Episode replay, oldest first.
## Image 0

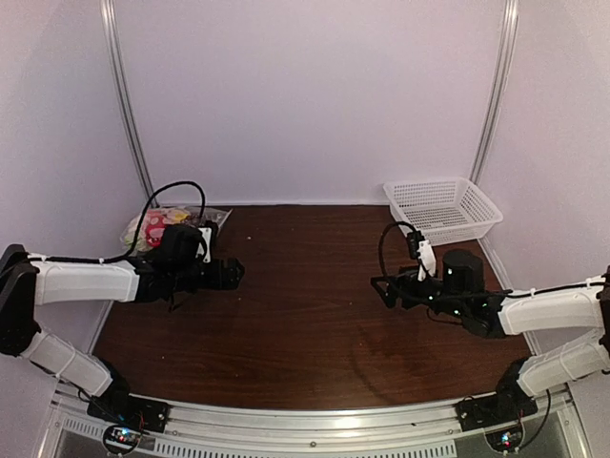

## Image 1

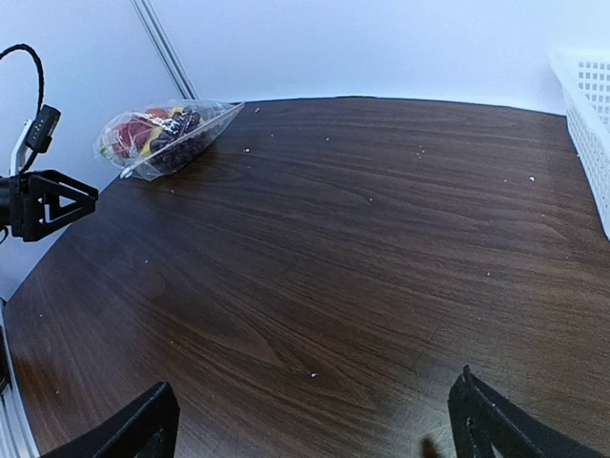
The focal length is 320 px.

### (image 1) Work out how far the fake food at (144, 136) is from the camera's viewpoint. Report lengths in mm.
492 millimeters

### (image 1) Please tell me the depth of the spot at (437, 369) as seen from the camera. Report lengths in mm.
201 millimeters

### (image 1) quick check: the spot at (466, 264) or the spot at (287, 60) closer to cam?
The spot at (466, 264)

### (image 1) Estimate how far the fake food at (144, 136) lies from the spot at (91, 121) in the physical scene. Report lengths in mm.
281 millimeters

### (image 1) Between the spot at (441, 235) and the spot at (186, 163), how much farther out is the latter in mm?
267 millimeters

